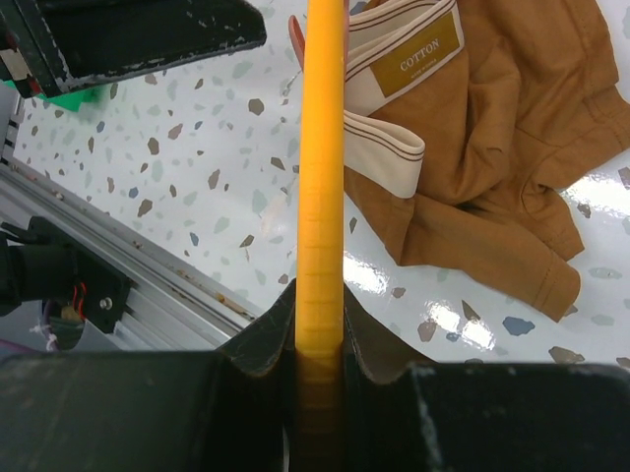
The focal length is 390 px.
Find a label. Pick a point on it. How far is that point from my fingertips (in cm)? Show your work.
Where the fingertips would meet: at (319, 288), depth: about 14.9 cm
Label: at (406, 63), depth: about 24.0 cm
Ahead = object depth - fingertip depth = 24.0 - 14.9 = 9.1 cm
Right of the fingertips: about 5.3 cm
Down from the fingertips: about -12.9 cm
Total distance = sqrt(ahead^2 + right^2 + down^2) = sqrt(9.1^2 + 5.3^2 + (-12.9)^2) = 16.7 cm
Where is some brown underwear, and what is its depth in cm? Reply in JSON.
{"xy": [524, 112], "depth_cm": 24.3}
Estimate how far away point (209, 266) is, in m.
0.378
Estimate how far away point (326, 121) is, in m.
0.094
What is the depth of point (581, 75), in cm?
22.9
